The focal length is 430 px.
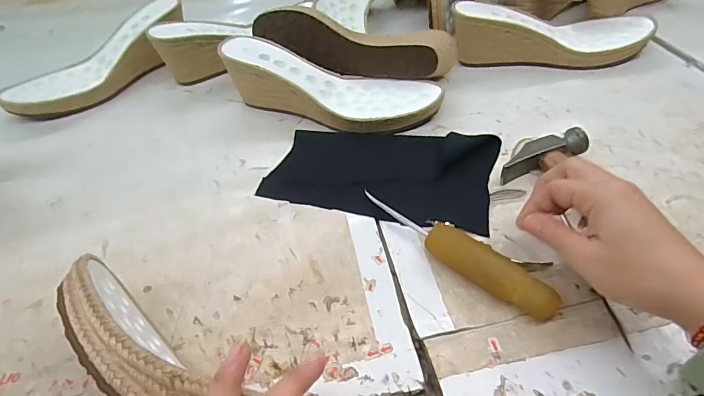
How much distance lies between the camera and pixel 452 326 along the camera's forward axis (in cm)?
31.5

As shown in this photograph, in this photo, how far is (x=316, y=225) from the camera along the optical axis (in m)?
0.394

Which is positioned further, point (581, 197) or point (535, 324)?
point (535, 324)

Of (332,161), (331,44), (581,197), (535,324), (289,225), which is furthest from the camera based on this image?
(331,44)

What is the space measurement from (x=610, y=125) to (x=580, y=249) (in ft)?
0.818

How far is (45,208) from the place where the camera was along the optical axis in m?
0.434

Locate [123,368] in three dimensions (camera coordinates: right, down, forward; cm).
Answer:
(-12.0, 9.0, 22.8)

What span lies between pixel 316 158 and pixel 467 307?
22.0cm

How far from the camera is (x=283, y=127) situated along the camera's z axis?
509 millimetres

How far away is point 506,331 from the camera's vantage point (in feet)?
1.018

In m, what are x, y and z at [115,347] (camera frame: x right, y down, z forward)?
(-0.125, 0.079, 0.229)

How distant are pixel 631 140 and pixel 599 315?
0.222 metres

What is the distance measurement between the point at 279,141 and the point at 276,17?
16.4cm

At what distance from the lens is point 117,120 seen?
1.768 feet

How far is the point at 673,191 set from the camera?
39.3 centimetres

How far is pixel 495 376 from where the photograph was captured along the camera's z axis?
0.289m

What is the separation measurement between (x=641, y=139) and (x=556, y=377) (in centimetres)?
28.7

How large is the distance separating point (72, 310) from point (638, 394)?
348mm

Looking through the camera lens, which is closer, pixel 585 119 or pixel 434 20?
pixel 585 119

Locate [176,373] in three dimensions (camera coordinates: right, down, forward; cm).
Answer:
(-9.3, 9.3, 23.0)

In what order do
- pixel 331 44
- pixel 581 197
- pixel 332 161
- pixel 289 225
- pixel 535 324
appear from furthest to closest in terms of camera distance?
pixel 331 44
pixel 332 161
pixel 289 225
pixel 535 324
pixel 581 197

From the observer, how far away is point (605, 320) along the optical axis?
30.8 cm

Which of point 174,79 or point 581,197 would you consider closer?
point 581,197
